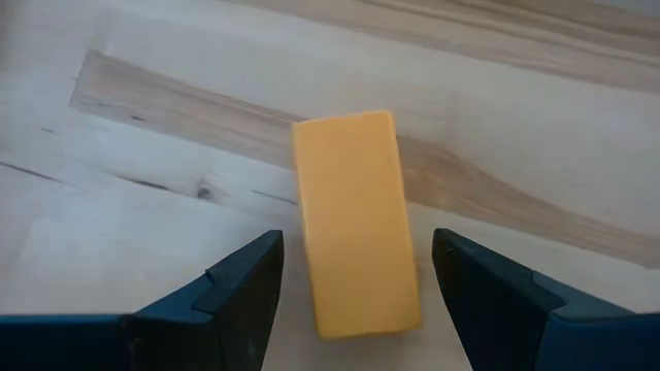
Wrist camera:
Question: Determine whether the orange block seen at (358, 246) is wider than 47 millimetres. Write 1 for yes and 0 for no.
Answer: 0

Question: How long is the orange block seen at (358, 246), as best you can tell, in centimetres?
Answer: 6 centimetres

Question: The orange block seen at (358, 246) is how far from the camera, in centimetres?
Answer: 9 centimetres

